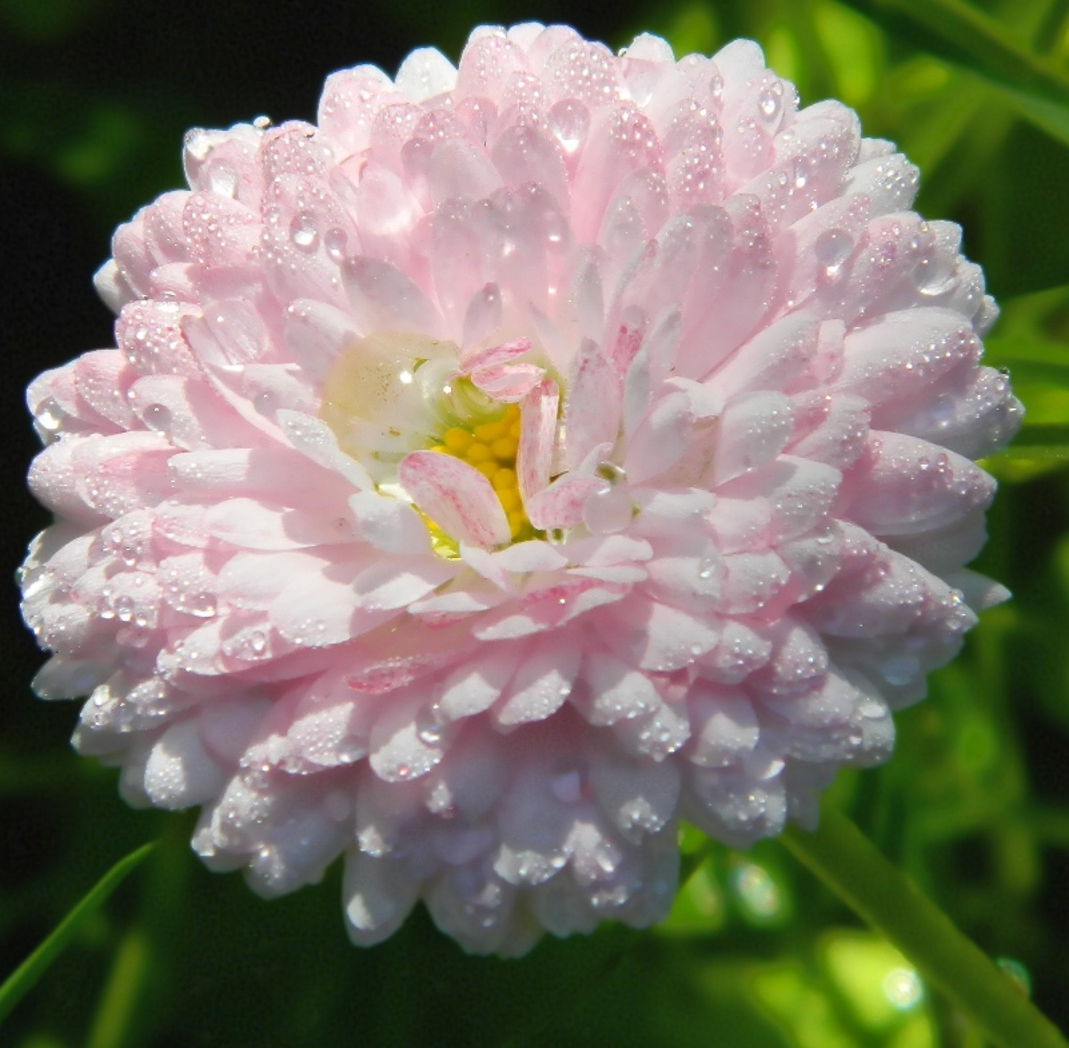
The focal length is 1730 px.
### Need depth of the flower stem at x=920, y=932 from the camera. A rough figure will do. Use a full sentence.
Relative to the camera, the flower stem at x=920, y=932 sits at a depth of 84 millimeters.

### Tell me how far into the scene the pink-streaked petal at x=455, y=498 sits, measured from the camera. A rough figure will do. Use a full sentence.
The image puts the pink-streaked petal at x=455, y=498 at a depth of 73 millimeters.

### Report the depth value at the yellow center at x=493, y=461. A rough figure will do. Use a full sentence.
The yellow center at x=493, y=461 is at a depth of 83 millimeters.

### How far would I have to move to get from the flower stem at x=920, y=932 to the yellow center at x=493, y=461 in a straight line? A rough figure will do. Use a full sentence.
Going straight from the flower stem at x=920, y=932 to the yellow center at x=493, y=461 covers 31 millimeters.

### What's the distance from my viewpoint to pixel x=164, y=442? A rough figure will do. Tell me briefly.
Pixel x=164, y=442 is at a depth of 74 millimeters.

### Is distance camera to pixel x=630, y=530 smaller than 30 millimeters?
no

### please estimate depth for pixel x=438, y=224
A rough figure will do. Use a full sentence.
In this image, the depth of pixel x=438, y=224 is roughly 73 millimeters.

### Judge whether pixel x=733, y=722 lies more than 100 millimeters away from the camera.
no

